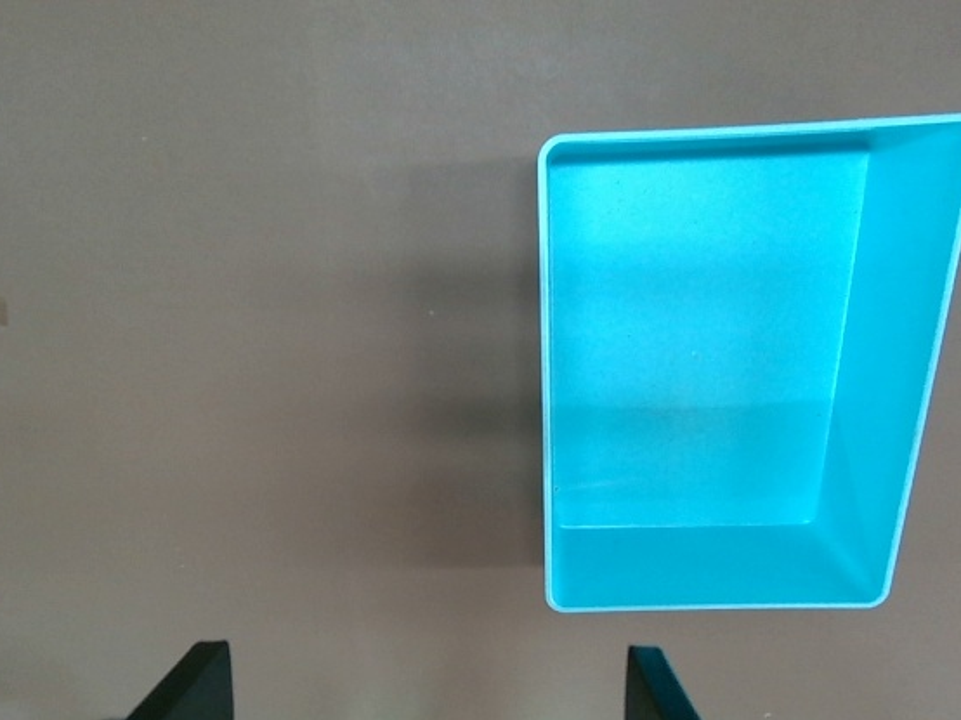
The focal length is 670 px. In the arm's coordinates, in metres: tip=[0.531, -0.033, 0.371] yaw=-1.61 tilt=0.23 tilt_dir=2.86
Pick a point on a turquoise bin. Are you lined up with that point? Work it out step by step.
Turquoise bin: at (899, 382)
Where the gripper would land: (487, 333)
Error right in the image ~ 0.274 m
Error up in the image ~ -0.016 m
Image right, in the arm's axes = (cos(yaw), sin(yaw)) = (cos(-1.61), sin(-1.61)) = (-0.039, -0.999)
Image up, in the arm's axes = (-sin(yaw), cos(yaw)) = (0.999, -0.039)
Move = error right * image right + error up * image up = 0.274 * (-0.039, -0.999) + (-0.016) * (0.999, -0.039) = (-0.027, -0.273) m
New position = tip + move = (0.531, -0.033) + (-0.027, -0.273) = (0.504, -0.306) m
Length of the move = sqrt((-0.027)**2 + (-0.273)**2) = 0.274 m
Lined up (within 0.02 m)? 0.274 >= 0.02, so no
